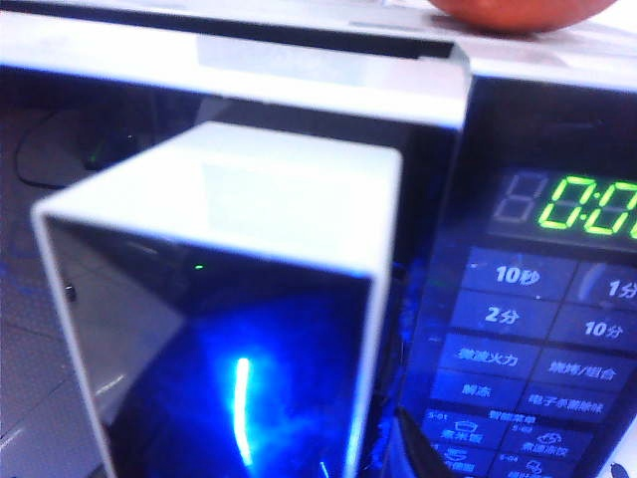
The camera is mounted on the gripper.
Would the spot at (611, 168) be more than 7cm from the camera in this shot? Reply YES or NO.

YES.

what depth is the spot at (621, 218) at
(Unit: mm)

I'd say 113mm.

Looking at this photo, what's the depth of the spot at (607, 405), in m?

Looks like 0.141m.

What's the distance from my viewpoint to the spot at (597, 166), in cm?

The camera is 10.8cm from the spot at (597, 166).

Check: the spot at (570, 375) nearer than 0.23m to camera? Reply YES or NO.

YES.

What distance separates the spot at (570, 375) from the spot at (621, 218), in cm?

Approximately 5.3cm.

